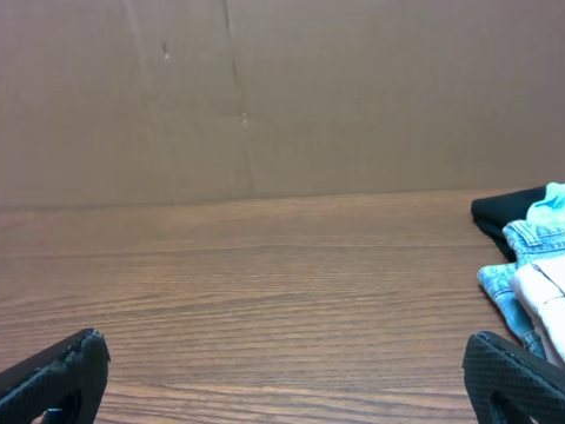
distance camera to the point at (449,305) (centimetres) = 36.6
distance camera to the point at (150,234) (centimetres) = 57.3
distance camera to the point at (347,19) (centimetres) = 52.2
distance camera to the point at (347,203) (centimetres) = 59.9
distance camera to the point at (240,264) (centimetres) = 47.2
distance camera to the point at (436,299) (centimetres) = 37.5
